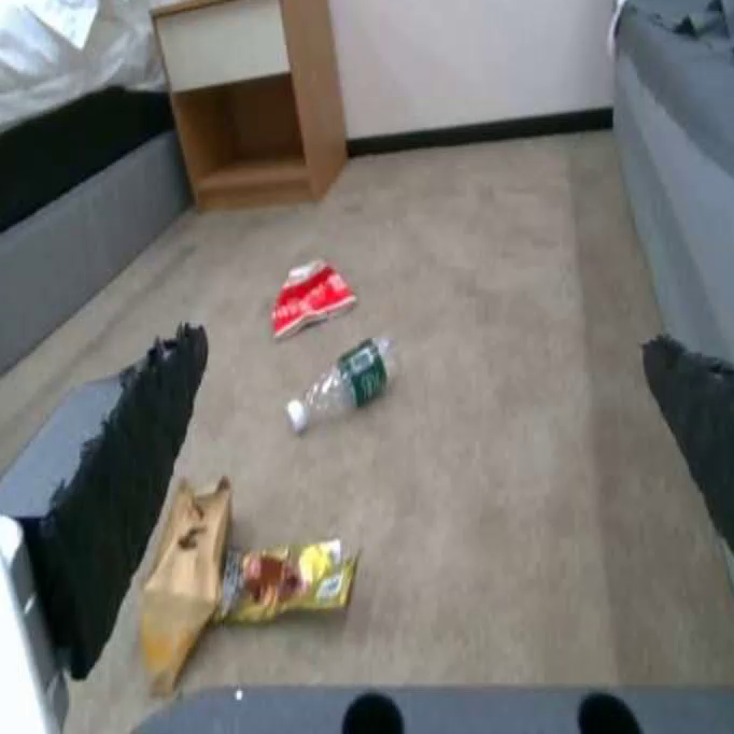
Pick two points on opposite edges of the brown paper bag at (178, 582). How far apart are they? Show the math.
Actual span ≈ 7.8 cm
Endpoints: (151, 573), (219, 596)
Apparent span = √((219 − 151)² + (596 − 573)²) = 72 px
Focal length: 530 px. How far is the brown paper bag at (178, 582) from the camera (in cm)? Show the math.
Distance from the camera = focal length × actual span / apparent span = 530 × 7.8 / 72 = 57.4 cm
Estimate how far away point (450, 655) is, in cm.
51.2
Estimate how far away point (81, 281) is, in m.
1.26
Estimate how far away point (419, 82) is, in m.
1.63
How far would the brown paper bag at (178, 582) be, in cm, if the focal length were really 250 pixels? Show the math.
Distance from the camera = focal length × actual span / apparent span = 250 × 7.8 / 72 = 27.1 cm
